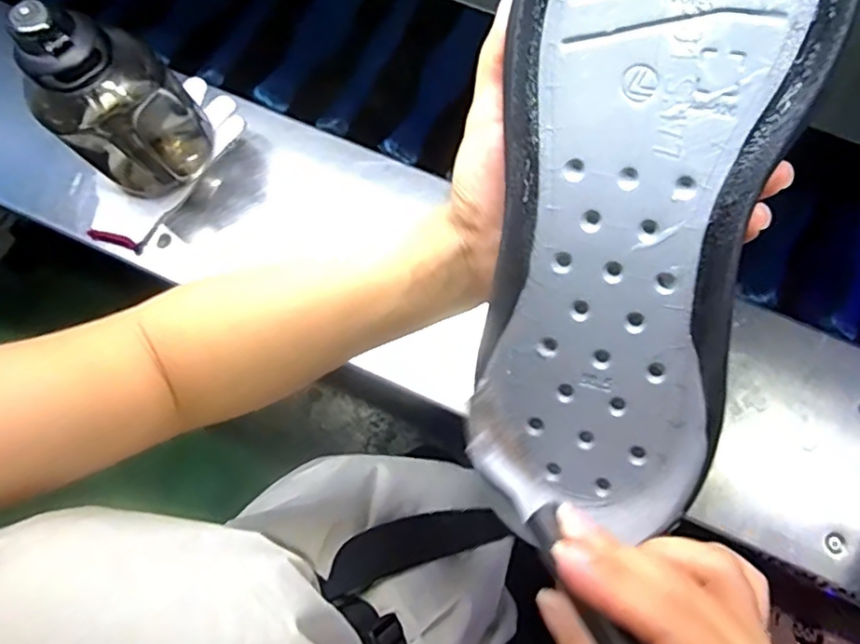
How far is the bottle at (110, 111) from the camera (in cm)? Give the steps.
Opposite edges: (7, 15), (202, 173)
Physical span ≈ 22.9 cm
Span in pixels = √((202 − 7)² + (173 − 15)²) = 251 px
Focal length ≈ 630 px
Depth = focal length × physical span ÷ span in pixels = 630 × 22.9 ÷ 251 = 57.5 cm
